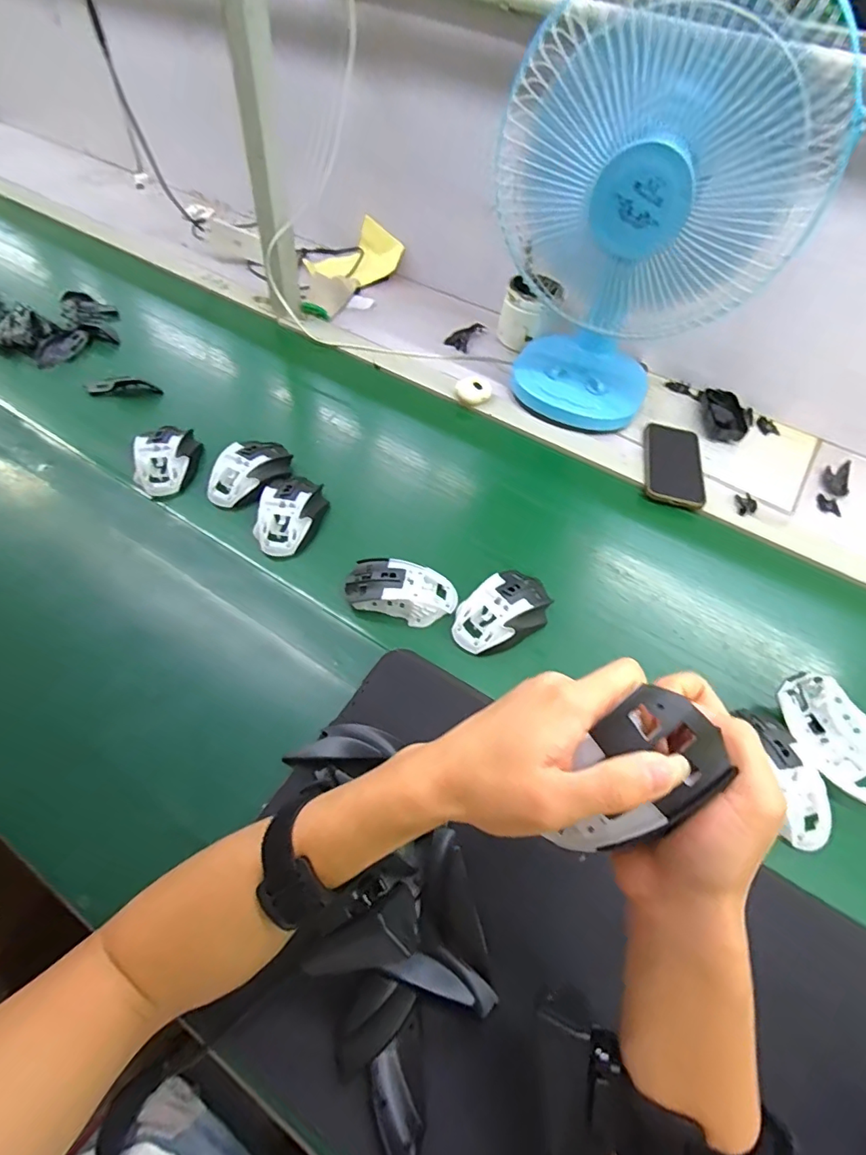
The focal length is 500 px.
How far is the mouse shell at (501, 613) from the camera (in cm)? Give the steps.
Opposite edges: (453, 641), (542, 585)
Real size parallel to the image plane: about 10.8 cm
Size in the image = sqrt((542 - 453)^2 + (641 - 585)^2) = 105 px
Depth = focal length * real size / size in the image = 500 * 10.8 / 105 = 51.4 cm
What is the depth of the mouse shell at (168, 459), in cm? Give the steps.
Opposite edges: (167, 426), (167, 499)
Real size parallel to the image plane: about 8.9 cm
Size in the image = 499 - 426 = 73 px
Depth = focal length * real size / size in the image = 500 * 8.9 / 73 = 61.0 cm
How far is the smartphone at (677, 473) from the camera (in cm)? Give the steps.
Opposite edges: (673, 428), (673, 506)
Real size parallel to the image plane: about 11.0 cm
Size in the image = 506 - 428 = 78 px
Depth = focal length * real size / size in the image = 500 * 11.0 / 78 = 70.5 cm
